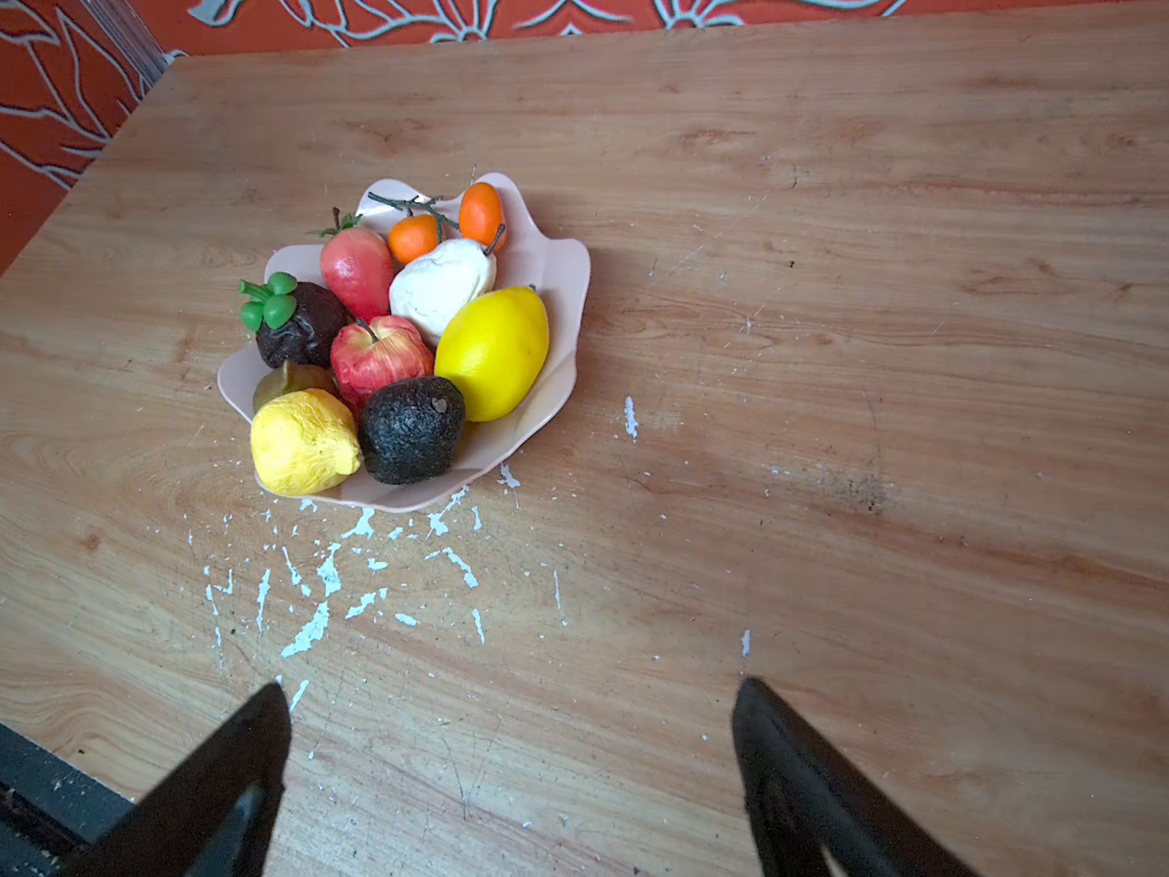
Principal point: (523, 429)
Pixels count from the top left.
<question>so where's the red apple relative to the camera? x, y, z please, in millimetres, axes x right, y up, z backward.</question>
<answer>(-83, 34, -304)</answer>
<question>What is the 3D position of the smooth yellow lemon relative to the camera, given as x, y, z in millimetres with axes x right, y up, z backward?</question>
<answer>(-12, 38, -290)</answer>
<question>Give the position of the dark avocado in the camera frame (x right, y up, z backward), in millimetres.</question>
<answer>(-52, -3, -257)</answer>
